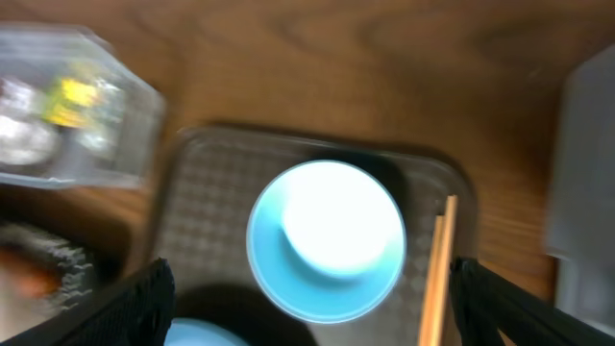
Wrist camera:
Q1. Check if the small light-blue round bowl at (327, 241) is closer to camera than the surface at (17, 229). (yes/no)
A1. yes

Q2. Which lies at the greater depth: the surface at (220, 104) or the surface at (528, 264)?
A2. I think the surface at (220, 104).

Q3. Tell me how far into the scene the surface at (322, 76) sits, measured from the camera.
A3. Maybe 31.9 cm.

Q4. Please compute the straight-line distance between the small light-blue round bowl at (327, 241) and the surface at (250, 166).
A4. About 10.7 cm apart.

